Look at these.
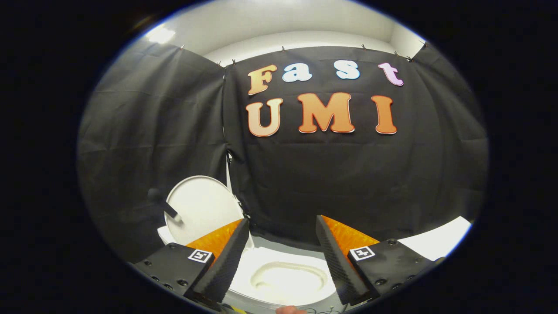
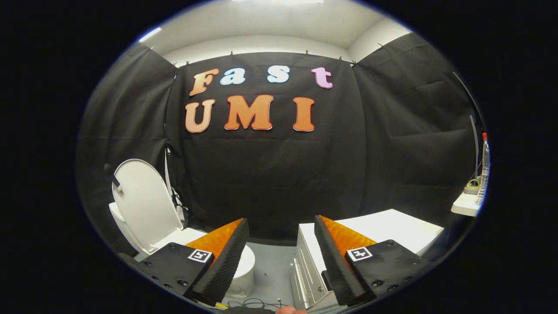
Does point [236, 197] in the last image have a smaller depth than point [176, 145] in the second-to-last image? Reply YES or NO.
NO.
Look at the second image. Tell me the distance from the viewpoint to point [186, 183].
~122.1 centimeters.
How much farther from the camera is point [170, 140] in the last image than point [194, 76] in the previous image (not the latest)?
25.3 centimeters.
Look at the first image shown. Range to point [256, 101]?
~109.0 centimeters.
